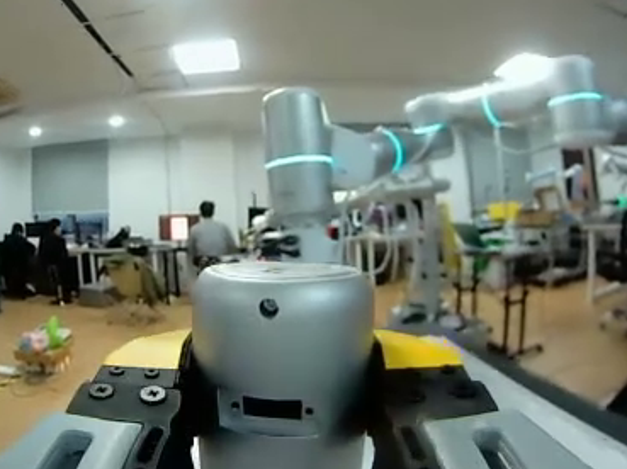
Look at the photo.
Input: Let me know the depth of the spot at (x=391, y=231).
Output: approximately 4.59 metres
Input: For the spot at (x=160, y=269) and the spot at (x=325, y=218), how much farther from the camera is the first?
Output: approximately 4.09 metres
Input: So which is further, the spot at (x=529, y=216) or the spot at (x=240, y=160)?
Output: the spot at (x=240, y=160)
